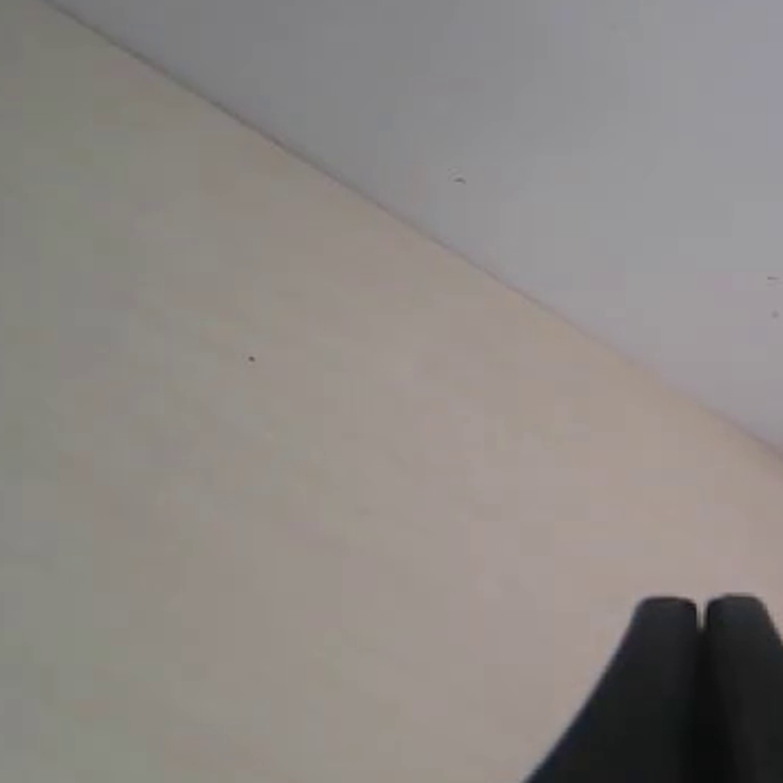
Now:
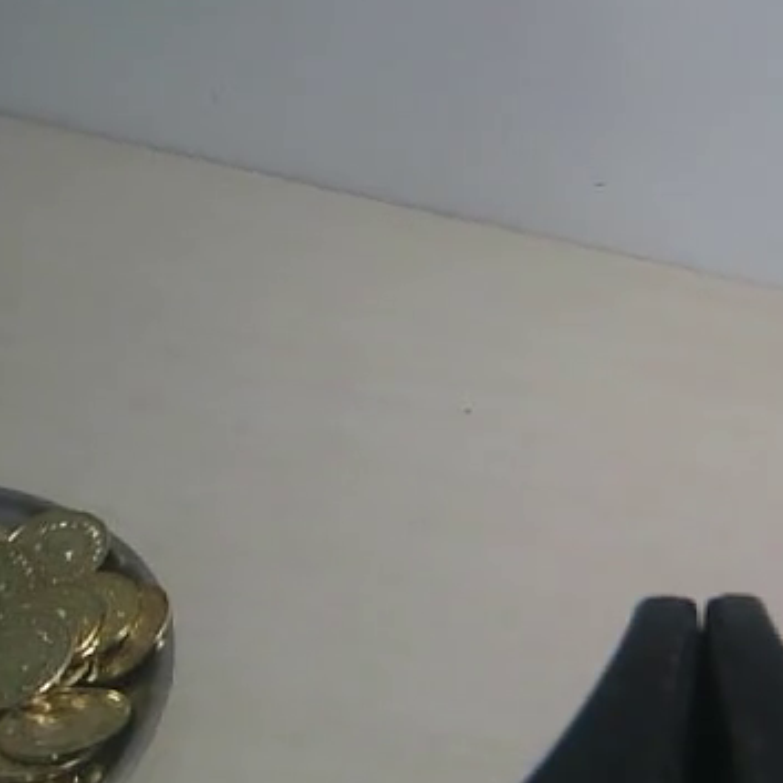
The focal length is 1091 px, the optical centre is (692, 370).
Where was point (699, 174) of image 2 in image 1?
[555, 204]
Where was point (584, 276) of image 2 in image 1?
[407, 261]
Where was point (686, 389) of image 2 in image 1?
[475, 407]
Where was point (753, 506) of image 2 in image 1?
[507, 544]
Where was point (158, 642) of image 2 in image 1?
out of view
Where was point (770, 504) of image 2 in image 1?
[524, 547]
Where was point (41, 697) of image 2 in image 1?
out of view
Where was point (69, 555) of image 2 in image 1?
out of view
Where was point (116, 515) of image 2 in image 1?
out of view
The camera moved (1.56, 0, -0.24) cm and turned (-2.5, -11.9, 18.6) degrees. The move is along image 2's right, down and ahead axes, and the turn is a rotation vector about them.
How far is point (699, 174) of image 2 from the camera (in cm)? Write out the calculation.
Same point in image 1: (555, 204)
Lens distortion: small
Corrected for the turn = (555, 204) rotated by (2.5, 11.9, -18.6) degrees = (725, 173)
Shift in x = 725 - 699 = 26 px
Pixels from centre = 725 - 692 = 33 px
Depth = (focal length × move right - pixels from centre × move ahead) / shift = (1091 × 1.56 - 33 × (-0.24)) / 26 = (1701.96 - (-7.92)) / 26 = 1709.88 / 26 = 65.8 cm
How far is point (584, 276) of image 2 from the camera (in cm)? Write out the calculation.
Same point in image 1: (407, 261)
Lens distortion: small
Corrected for the turn = (407, 261) rotated by (2.5, 11.9, -18.6) degrees = (609, 276)
Shift in x = 609 - 584 = 25 px
Pixels from centre = 609 - 692 = -83 px
Depth = (focal length × move right - pixels from centre × move ahead) / shift = (1091 × 1.56 - (-83) × (-0.24)) / 25 = (1701.96 - 19.92) / 25 = 1682.04 / 25 = 67.3 cm
